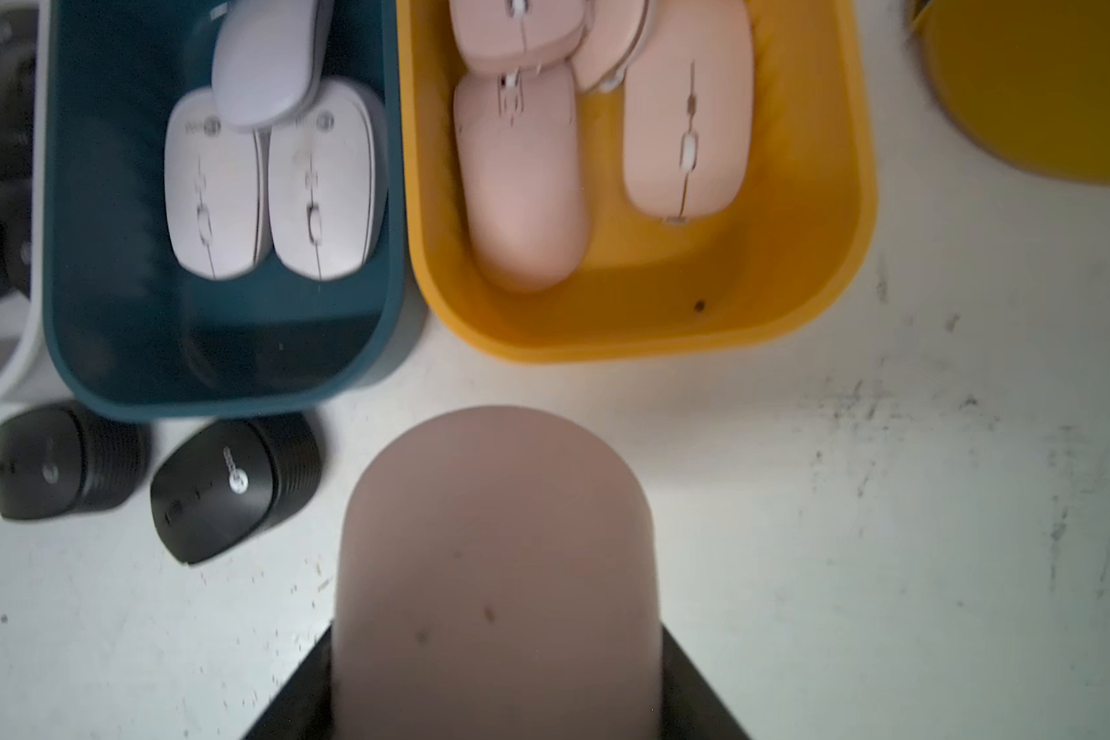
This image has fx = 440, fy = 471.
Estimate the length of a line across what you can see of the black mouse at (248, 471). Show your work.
Actual size ≈ 9.6 cm
Edges: (154, 522), (313, 437)
Apparent size = √((313 - 154)² + (522 - 437)²) = 180 px
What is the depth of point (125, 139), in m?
0.228
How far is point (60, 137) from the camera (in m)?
0.201
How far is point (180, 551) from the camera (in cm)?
22.8
